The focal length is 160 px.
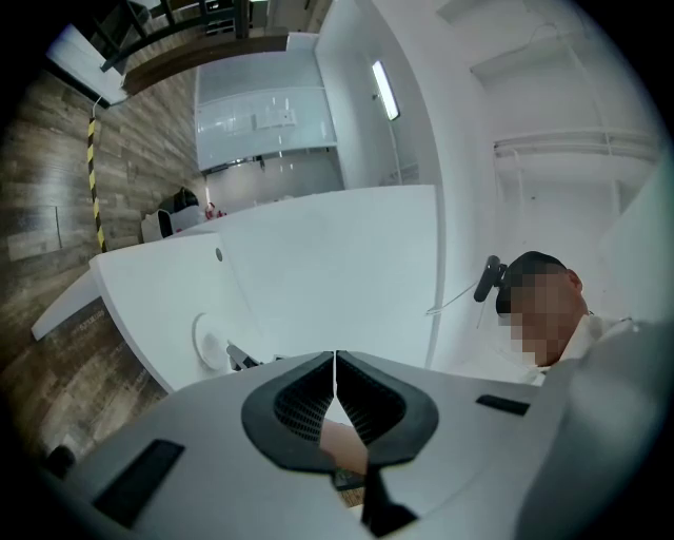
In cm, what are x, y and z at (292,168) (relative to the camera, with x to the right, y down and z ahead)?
(-86.7, -195.1, 268.4)

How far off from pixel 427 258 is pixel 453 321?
90.3 centimetres

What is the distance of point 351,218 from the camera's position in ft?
2.88

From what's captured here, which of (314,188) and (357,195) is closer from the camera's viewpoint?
(357,195)

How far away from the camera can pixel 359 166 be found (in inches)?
105.16

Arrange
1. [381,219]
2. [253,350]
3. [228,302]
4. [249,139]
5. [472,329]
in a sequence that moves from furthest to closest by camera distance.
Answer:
1. [249,139]
2. [472,329]
3. [381,219]
4. [253,350]
5. [228,302]

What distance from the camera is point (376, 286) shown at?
1.04 metres

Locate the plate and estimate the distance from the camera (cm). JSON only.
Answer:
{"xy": [207, 342], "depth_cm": 33.9}

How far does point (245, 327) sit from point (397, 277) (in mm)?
985

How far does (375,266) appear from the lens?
100.4 cm

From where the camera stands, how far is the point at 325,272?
2.948ft

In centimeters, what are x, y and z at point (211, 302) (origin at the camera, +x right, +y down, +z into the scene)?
(-42.2, 10.8, 44.4)

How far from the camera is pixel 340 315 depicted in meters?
1.00

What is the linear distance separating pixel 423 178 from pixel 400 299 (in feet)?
3.31

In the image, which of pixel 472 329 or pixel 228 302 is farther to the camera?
pixel 472 329

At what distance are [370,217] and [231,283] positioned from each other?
828mm

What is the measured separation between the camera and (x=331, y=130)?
8.410ft

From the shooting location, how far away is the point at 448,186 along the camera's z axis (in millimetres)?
1021
